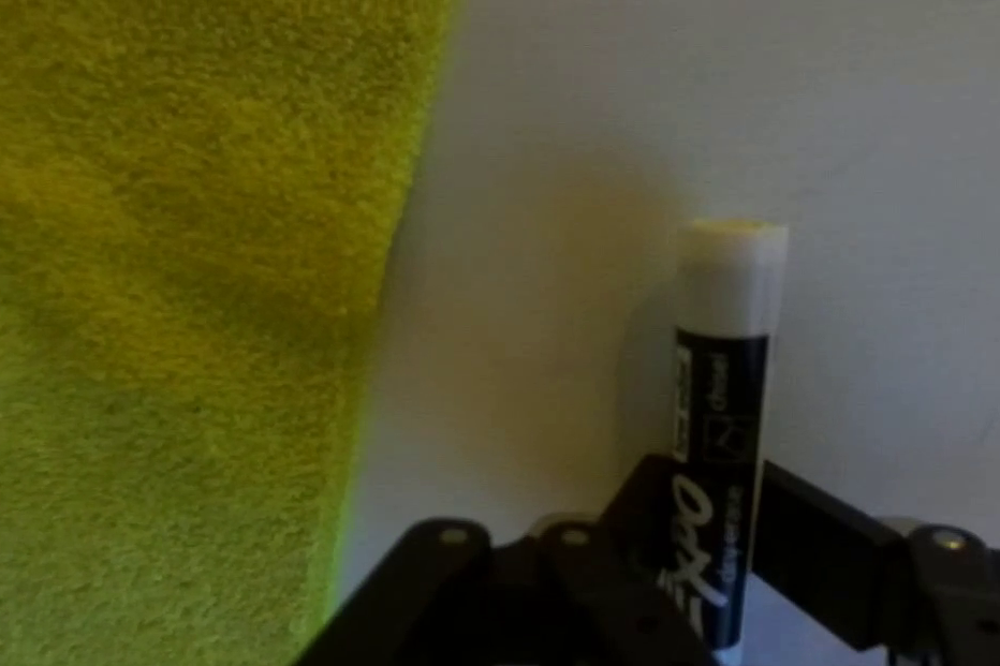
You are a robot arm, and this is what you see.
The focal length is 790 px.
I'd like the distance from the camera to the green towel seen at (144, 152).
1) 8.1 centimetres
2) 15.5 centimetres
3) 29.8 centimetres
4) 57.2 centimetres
2

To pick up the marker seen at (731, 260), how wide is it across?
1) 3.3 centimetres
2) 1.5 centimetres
2

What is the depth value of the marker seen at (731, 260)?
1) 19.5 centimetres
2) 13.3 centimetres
2

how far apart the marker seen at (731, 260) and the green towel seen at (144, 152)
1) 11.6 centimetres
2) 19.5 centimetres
1

